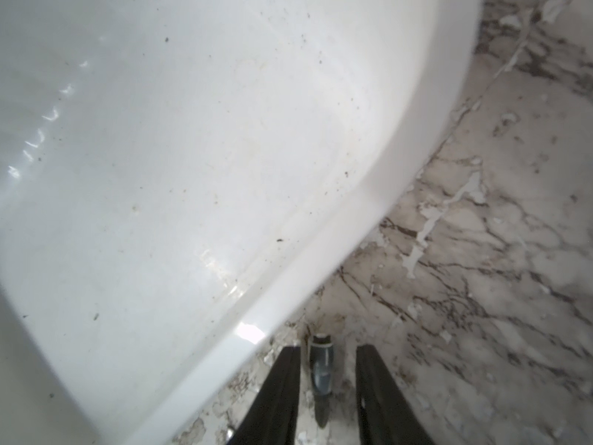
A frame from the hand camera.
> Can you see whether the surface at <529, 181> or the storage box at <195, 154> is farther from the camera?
The storage box at <195, 154> lies farther out.
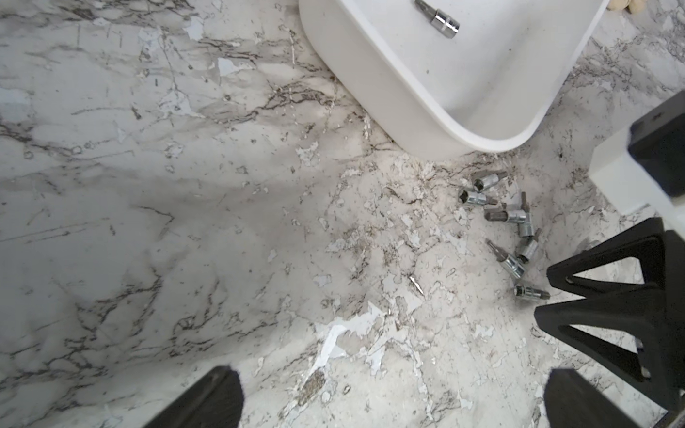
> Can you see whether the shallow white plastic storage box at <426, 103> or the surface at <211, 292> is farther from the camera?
The surface at <211, 292> lies farther out.
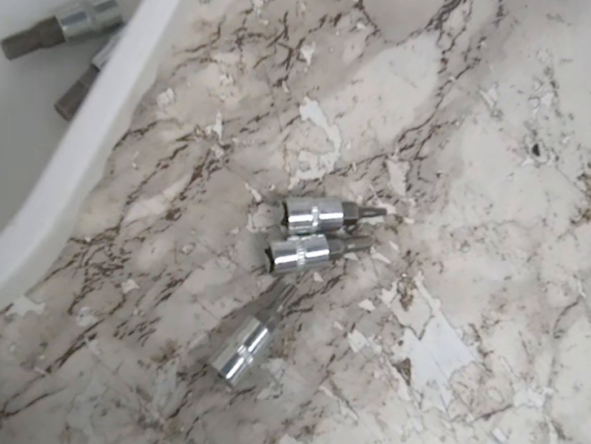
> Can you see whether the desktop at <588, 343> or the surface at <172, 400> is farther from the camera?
The desktop at <588, 343> lies farther out.
